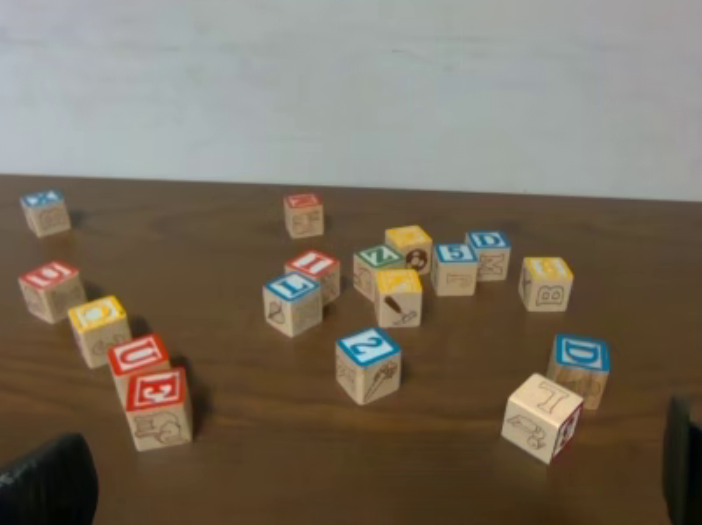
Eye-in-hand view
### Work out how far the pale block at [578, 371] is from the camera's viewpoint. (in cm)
32.8 cm.

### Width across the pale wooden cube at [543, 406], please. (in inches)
1.6 in.

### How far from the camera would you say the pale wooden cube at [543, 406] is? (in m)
0.300 m.

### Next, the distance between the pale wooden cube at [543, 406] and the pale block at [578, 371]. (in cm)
4.3 cm.

